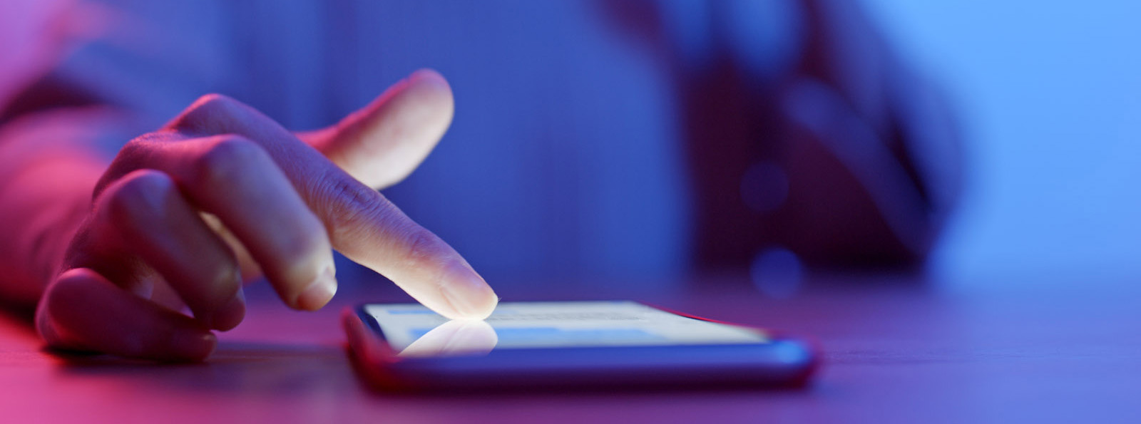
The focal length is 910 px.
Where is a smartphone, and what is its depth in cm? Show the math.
Position in the image: (566, 349)
Edge pixels: (351, 342), (816, 355)
Apparent size = √((816 − 351)² + (355 − 342)²) = 465 px
Actual size ≈ 12.5 cm
Depth = focal length × actual size ÷ apparent size = 910 × 12.5 ÷ 465 = 24.5 cm
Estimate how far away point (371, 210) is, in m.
0.327
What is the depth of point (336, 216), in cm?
32.4
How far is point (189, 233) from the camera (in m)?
0.301
